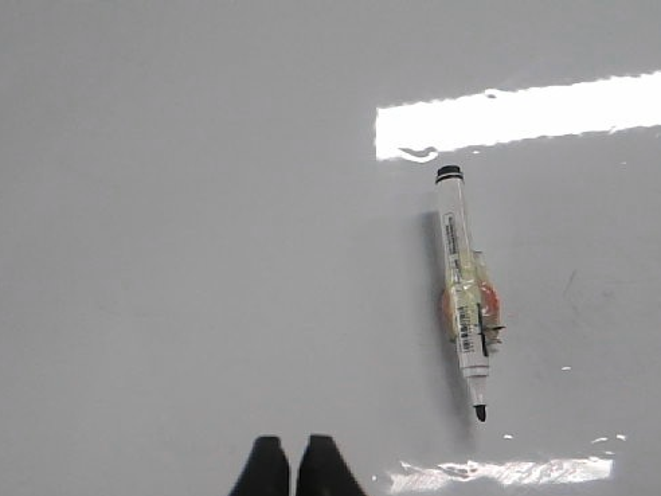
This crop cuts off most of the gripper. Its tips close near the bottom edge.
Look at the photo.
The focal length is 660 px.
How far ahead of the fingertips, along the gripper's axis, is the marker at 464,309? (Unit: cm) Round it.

About 21 cm.

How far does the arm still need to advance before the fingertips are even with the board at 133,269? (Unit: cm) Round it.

About 27 cm.

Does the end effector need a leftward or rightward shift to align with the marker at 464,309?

Right.

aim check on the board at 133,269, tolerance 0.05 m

Nope.

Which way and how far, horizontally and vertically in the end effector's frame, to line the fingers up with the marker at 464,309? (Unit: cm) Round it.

Right by 9 cm, down by 5 cm.

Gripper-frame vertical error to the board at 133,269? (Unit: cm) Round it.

Down by 5 cm.

